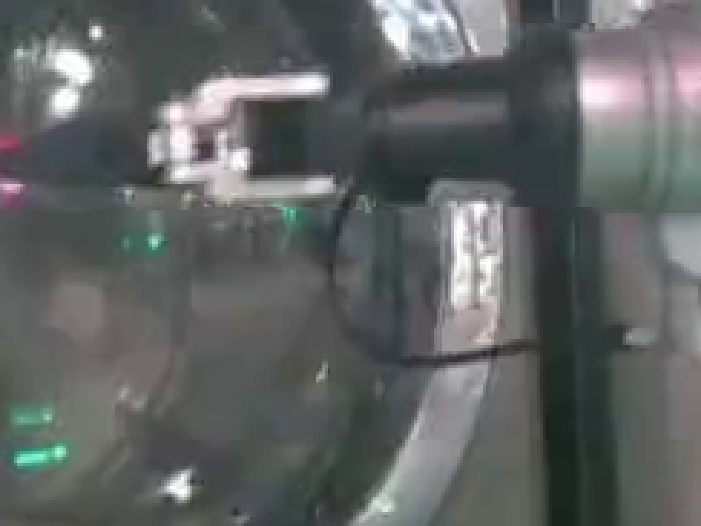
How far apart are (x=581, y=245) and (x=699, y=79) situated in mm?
470

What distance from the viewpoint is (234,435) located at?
567 mm

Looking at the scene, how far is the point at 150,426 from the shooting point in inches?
21.63

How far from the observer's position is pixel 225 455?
1.847ft

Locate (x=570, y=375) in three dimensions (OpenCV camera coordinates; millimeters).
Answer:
(177, 91, 769)

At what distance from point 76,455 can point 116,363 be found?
57 millimetres

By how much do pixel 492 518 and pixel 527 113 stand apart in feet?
1.563

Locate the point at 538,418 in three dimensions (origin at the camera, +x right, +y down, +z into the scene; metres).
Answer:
(0.148, 0.123, 0.749)

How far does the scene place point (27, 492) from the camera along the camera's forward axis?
50.8 centimetres

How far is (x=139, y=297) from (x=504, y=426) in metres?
0.312

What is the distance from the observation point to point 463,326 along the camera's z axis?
1.984 ft

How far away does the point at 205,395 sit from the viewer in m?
0.563

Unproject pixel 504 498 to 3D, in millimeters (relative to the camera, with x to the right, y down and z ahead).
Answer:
(117, 180, 719)

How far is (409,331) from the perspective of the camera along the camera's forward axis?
23.45 inches

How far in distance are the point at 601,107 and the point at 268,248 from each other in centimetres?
31.0

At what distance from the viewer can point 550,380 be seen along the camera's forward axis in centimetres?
75.9

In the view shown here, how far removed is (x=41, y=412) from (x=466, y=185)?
309 millimetres

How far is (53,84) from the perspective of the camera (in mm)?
515
